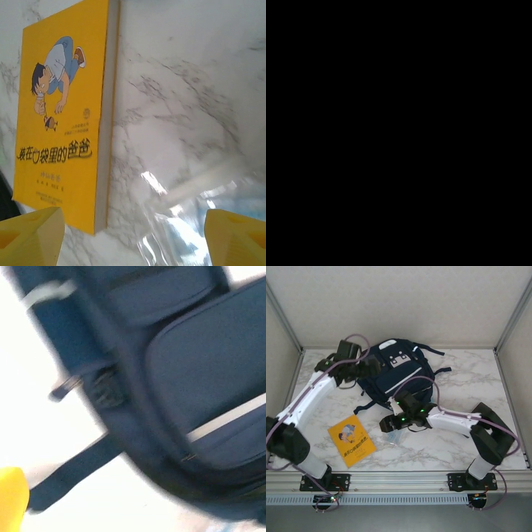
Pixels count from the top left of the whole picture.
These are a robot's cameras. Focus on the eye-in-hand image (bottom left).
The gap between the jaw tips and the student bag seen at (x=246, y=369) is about 21cm.
